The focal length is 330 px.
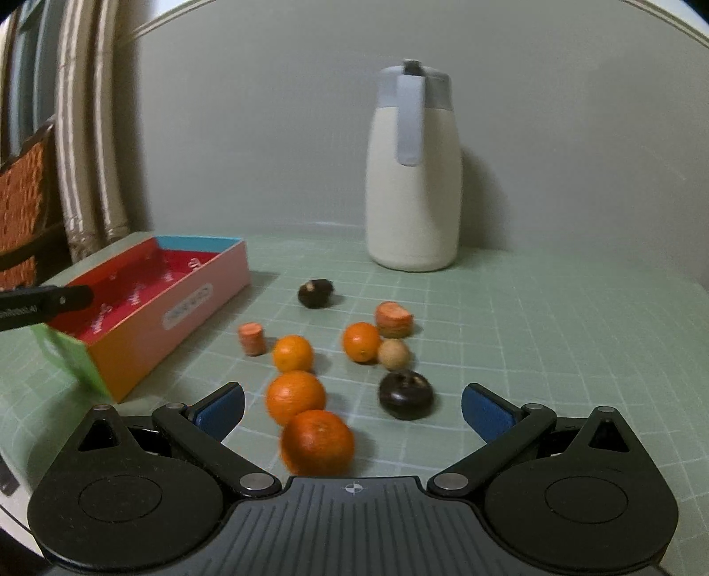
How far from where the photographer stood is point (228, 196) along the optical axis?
627 millimetres

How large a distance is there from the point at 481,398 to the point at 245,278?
1.120ft

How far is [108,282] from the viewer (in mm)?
344

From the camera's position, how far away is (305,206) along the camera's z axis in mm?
593

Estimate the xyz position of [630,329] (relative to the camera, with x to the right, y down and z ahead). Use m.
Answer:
(0.329, 0.026, 0.287)

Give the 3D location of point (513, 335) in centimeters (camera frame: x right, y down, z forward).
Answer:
(15.8, 2.8, 29.4)

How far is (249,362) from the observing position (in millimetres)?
271

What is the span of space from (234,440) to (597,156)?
0.621 m

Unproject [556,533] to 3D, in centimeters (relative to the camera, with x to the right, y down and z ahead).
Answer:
(3.4, 3.7, 3.7)

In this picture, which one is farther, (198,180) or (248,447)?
(198,180)

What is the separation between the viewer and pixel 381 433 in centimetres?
20.5

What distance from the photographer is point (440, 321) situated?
1.058 ft

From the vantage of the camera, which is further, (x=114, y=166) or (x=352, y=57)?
(x=114, y=166)

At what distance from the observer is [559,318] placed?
1.040 feet

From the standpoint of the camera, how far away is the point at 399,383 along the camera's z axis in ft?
0.706

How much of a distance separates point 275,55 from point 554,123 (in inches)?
19.58

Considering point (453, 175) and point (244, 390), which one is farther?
point (453, 175)

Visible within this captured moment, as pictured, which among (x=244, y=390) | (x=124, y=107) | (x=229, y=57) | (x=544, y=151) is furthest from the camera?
(x=124, y=107)

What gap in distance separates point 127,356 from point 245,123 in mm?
507

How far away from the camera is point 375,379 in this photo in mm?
252

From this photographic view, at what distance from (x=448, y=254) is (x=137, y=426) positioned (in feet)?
1.341

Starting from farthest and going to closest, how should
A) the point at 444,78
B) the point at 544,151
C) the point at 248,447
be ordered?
the point at 544,151, the point at 444,78, the point at 248,447

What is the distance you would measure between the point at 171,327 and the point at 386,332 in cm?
20.0
